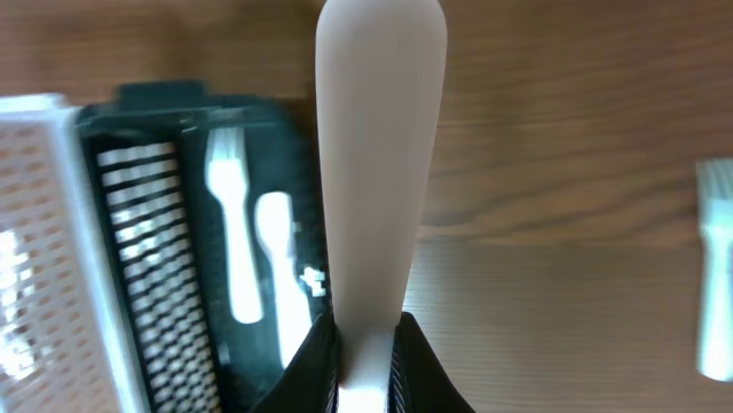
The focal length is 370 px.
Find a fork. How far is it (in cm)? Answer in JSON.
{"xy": [227, 179], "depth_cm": 28.6}
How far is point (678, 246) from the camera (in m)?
0.252
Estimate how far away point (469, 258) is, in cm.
27.7
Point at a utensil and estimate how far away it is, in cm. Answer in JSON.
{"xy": [273, 210], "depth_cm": 28.7}
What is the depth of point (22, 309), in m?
0.279
